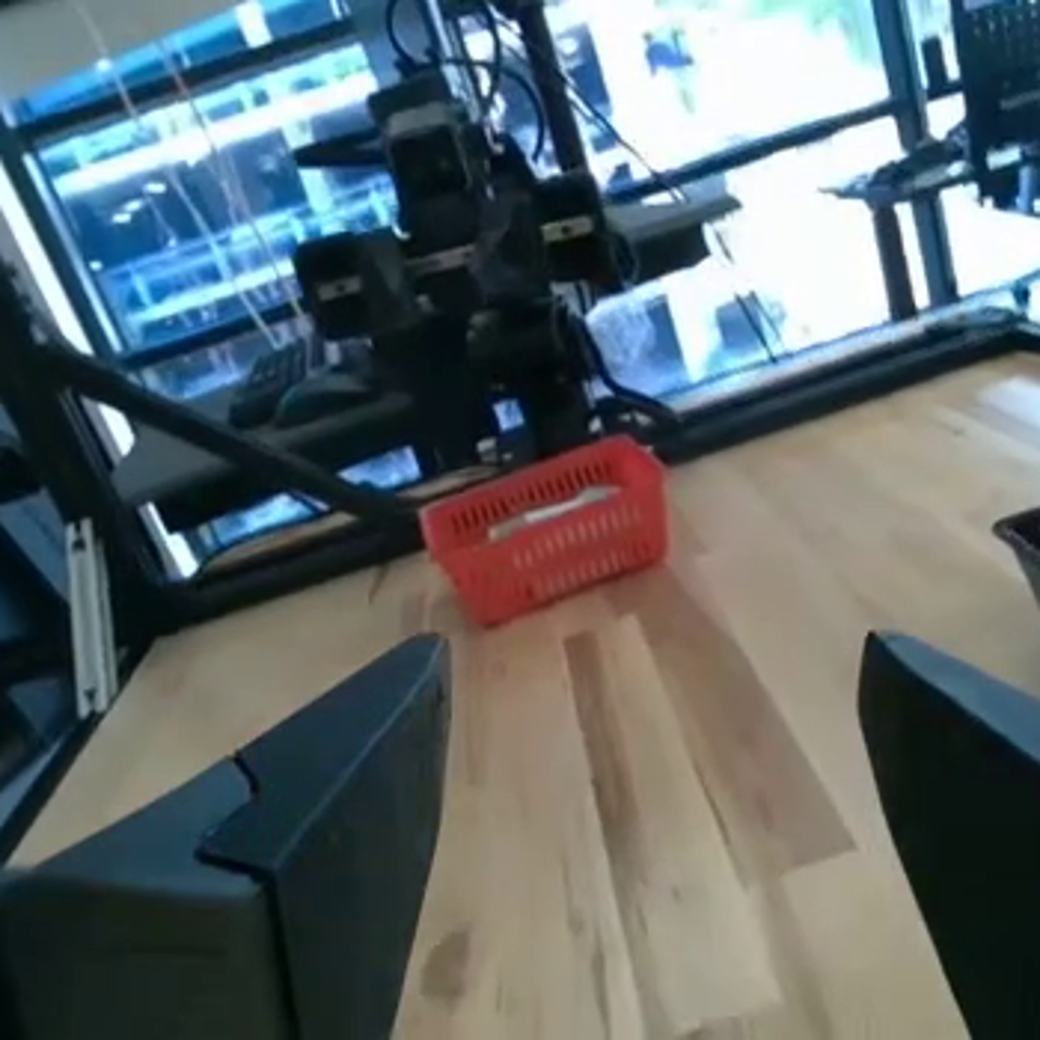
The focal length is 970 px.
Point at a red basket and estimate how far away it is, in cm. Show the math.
Location: (515, 569)
Edges: (447, 570), (664, 487)
Apparent size = √((664 - 447)² + (570 - 487)²) = 232 px
True size ≈ 14.1 cm
Depth = focal length × true size / apparent size = 970 × 14.1 / 232 = 59.0 cm
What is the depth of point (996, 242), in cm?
318.0
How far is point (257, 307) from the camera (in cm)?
345.2
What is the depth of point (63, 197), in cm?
327.9
